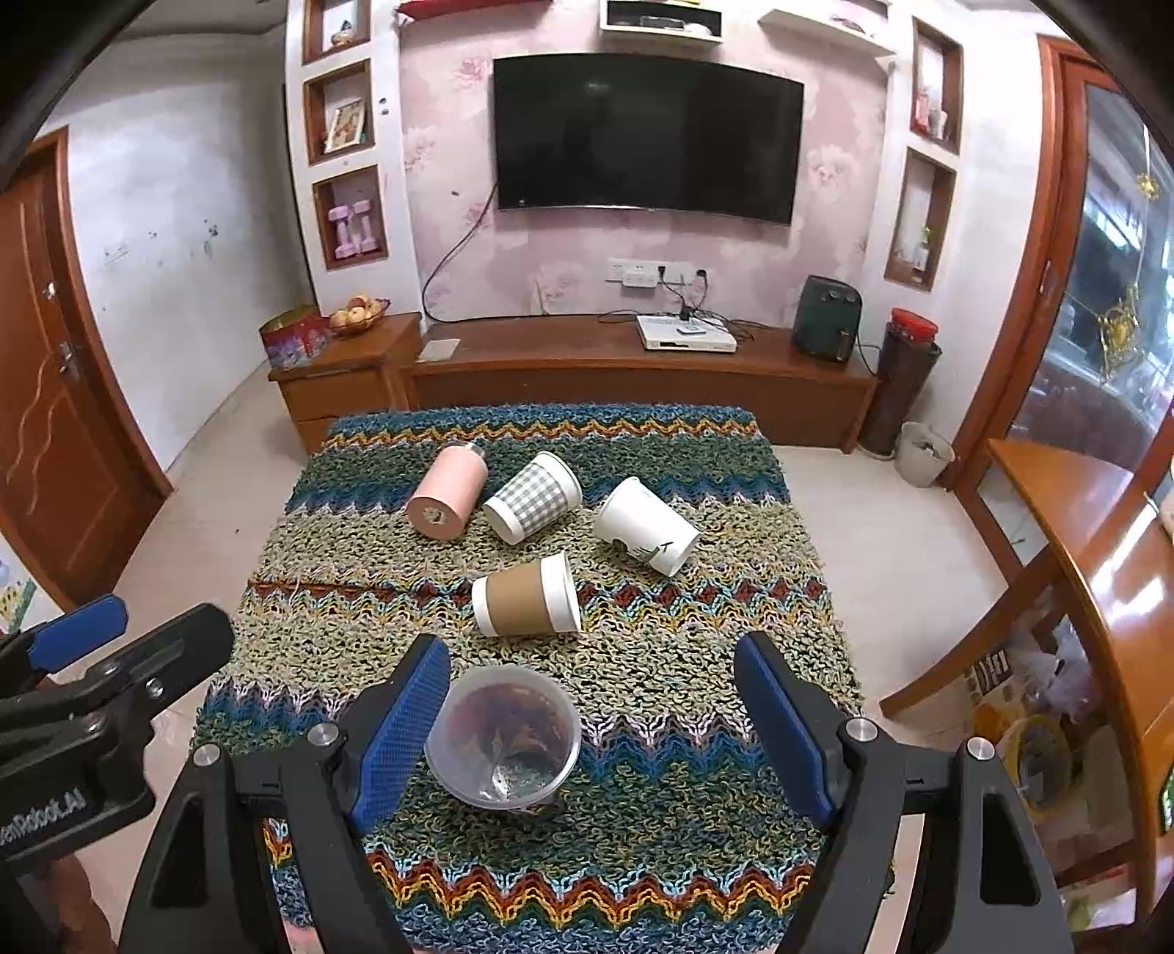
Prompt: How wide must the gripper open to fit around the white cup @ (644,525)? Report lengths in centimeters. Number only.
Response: 5.9

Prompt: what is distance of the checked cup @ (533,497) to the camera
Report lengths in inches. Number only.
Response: 17.5

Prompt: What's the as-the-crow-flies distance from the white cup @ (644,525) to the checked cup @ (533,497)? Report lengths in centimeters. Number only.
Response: 11.3

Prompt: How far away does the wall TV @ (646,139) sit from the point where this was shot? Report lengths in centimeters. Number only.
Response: 112.9

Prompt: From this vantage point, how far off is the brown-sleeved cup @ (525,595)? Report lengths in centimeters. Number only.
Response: 36.1

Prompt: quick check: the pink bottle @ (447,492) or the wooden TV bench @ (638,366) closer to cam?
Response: pink bottle

